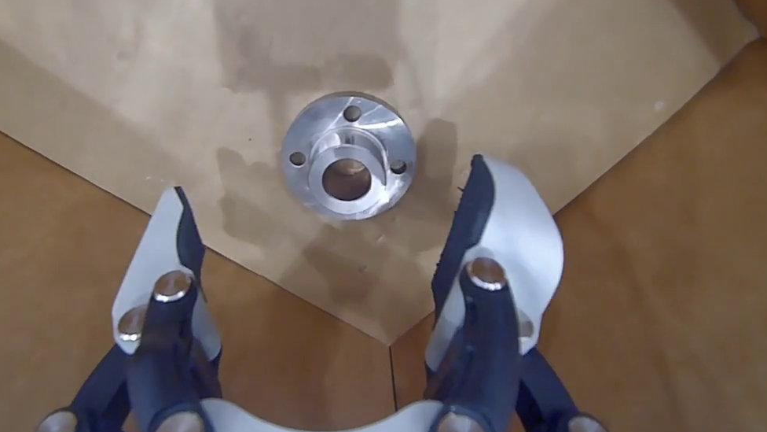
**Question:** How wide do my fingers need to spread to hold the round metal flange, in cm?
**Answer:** 5.5 centimetres

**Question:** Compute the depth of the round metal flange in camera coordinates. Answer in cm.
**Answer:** 15.5 centimetres

